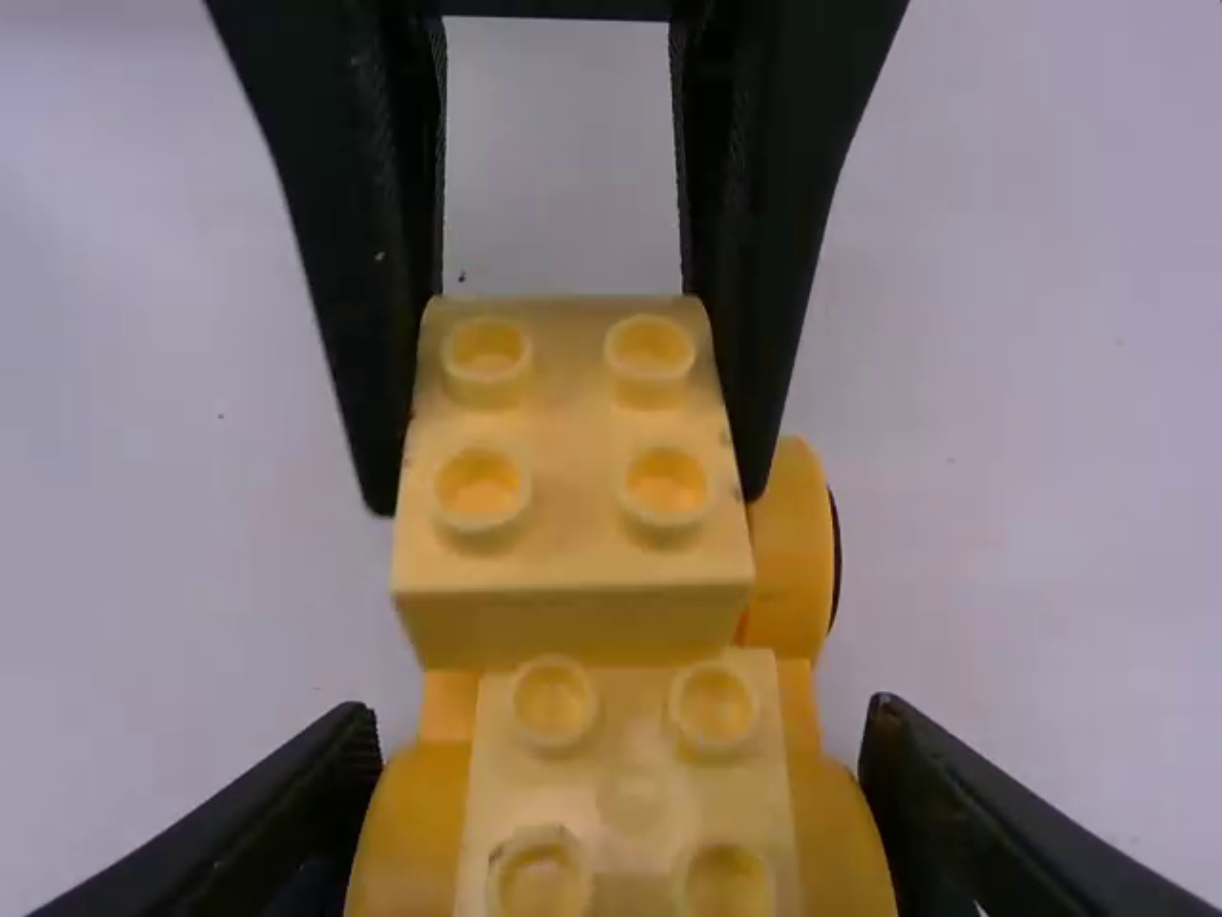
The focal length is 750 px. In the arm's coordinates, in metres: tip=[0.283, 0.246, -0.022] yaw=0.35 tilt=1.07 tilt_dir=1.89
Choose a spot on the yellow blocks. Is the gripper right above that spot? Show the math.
Yellow blocks: pixel (575, 575)
Going straight down, the gripper lands at: (618, 741)
Gap right in the image ≈ -0.006 m
Gap up in the image ≈ 0.003 m
Image right, in the arm's axes = (cos(yaw), sin(yaw)) = (cos(0.35), sin(0.35)) = (0.939, 0.343)
Image up, in the arm's axes = (-sin(yaw), cos(yaw)) = (-0.343, 0.939)
Move = gap right × image right + gap up × image up = -0.006 × (0.939, 0.343) + 0.003 × (-0.343, 0.939) = (-0.007, 0.001) m
New position = tip + move = (0.283, 0.246) + (-0.007, 0.001) = (0.276, 0.247) m
Length of the move = √((-0.007)² + 0.001²) = 0.007 m
Lined up (within 0.02 m)? 0.007 < 0.02, so yes
